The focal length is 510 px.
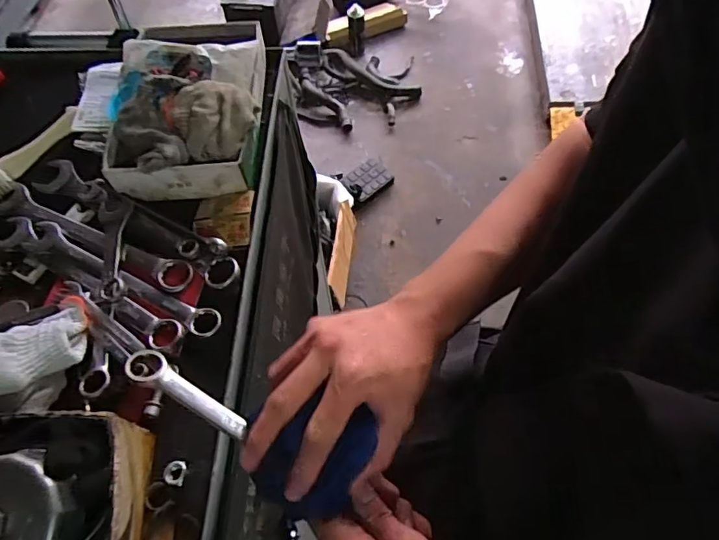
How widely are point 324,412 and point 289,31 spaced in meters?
2.09

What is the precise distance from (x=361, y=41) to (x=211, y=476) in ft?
6.61

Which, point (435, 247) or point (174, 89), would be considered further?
point (435, 247)

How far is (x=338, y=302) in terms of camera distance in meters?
1.45

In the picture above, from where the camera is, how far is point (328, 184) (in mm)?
1470

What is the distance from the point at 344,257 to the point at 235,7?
1.19 m

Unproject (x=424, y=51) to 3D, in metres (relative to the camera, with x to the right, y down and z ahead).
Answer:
(0.263, -0.888, 2.079)

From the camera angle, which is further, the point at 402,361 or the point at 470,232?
the point at 470,232

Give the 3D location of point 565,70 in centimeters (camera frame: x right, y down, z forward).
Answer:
(74.1, -71.8, 183.9)

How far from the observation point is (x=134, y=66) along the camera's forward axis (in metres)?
0.55

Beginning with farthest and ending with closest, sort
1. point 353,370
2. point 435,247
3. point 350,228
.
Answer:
1. point 435,247
2. point 350,228
3. point 353,370

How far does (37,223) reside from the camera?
20.21 inches

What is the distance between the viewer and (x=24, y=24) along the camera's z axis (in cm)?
230.9

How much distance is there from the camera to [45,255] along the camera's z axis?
1.644ft

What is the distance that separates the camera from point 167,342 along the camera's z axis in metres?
0.45

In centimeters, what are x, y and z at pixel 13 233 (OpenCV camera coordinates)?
(-34.7, -3.6, 51.3)

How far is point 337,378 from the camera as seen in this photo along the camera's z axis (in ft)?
1.03

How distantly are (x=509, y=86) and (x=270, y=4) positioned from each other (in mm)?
988

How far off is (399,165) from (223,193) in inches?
51.80

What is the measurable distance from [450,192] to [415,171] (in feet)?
0.47

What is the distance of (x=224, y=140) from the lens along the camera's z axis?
506mm

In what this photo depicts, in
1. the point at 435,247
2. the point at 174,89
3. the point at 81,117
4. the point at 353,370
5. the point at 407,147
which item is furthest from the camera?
the point at 407,147

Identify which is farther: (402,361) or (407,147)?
(407,147)
